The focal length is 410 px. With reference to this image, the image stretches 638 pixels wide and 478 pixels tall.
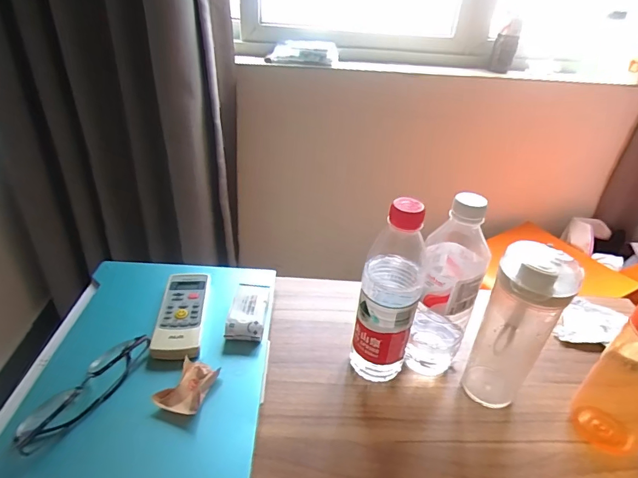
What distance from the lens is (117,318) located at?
59.3 cm

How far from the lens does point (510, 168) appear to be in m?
1.480

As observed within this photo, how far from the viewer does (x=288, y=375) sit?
0.480m

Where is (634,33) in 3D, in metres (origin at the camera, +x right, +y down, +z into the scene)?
(0.931, -0.607, 1.203)

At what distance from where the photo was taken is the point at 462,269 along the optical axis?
0.470m

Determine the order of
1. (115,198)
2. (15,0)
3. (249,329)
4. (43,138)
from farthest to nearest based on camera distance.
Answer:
1. (115,198)
2. (43,138)
3. (15,0)
4. (249,329)

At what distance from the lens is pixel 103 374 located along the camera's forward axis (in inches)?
16.58

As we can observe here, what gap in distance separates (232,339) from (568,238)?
4.385 ft

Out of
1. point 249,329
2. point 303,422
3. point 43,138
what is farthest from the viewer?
point 43,138

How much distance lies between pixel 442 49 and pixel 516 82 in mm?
270

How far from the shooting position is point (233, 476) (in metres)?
0.361

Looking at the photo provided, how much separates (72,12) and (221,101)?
15.79 inches

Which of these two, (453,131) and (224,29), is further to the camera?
(453,131)

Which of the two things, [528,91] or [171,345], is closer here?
[171,345]

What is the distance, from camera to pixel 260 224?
1.397 meters

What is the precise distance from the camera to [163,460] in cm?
36.9

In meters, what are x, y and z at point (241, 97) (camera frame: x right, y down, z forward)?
(-0.223, -0.406, 1.172)

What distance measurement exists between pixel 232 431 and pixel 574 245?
1.371 meters

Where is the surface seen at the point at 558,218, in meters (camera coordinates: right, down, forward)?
(0.888, -0.074, 1.514)

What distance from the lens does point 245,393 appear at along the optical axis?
0.430 metres

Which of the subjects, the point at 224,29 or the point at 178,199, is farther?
the point at 178,199

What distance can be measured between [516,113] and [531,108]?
5.0 centimetres

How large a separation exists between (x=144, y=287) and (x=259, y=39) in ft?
3.021
